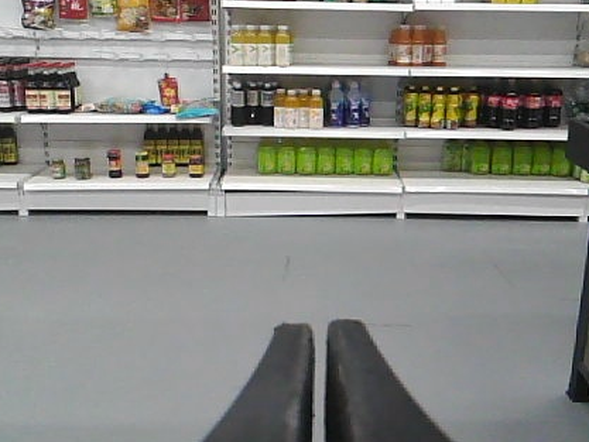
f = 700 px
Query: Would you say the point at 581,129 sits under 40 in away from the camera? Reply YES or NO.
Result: NO
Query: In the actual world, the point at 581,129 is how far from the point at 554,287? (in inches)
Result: roughly 44.3 in
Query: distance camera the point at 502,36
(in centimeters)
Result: It's 344.5 cm away.
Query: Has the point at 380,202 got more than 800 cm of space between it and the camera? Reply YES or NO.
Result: NO
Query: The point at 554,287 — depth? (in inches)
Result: Looks like 102.9 in.
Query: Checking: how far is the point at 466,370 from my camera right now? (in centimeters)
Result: About 203.2 cm from the camera.
